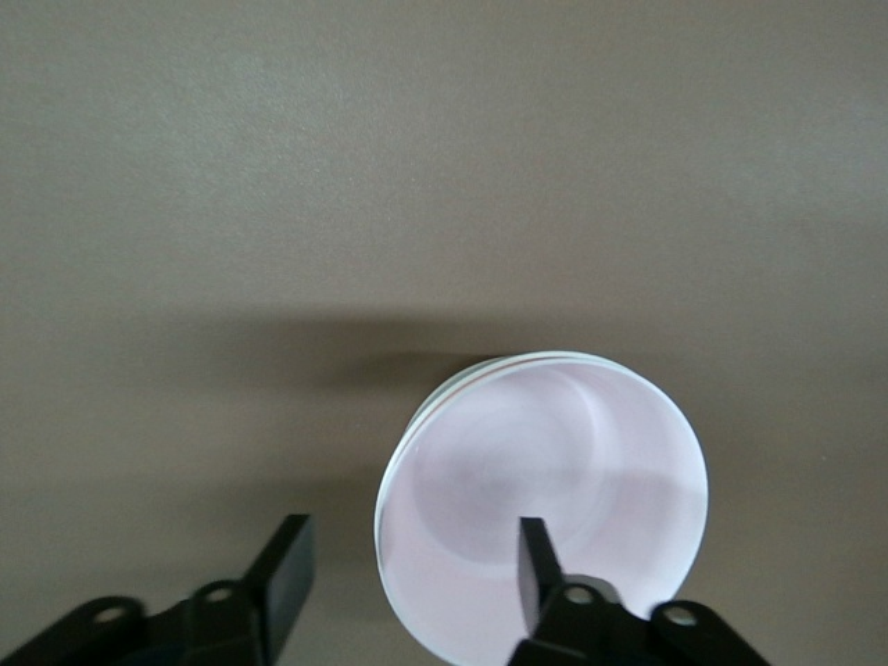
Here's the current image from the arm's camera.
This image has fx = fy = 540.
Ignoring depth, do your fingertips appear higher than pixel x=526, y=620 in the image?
yes
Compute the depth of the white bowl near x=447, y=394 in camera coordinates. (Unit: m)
0.195
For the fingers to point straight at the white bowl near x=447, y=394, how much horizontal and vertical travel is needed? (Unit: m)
0.010 right; 0.039 up
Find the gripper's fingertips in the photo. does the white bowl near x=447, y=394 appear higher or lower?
higher
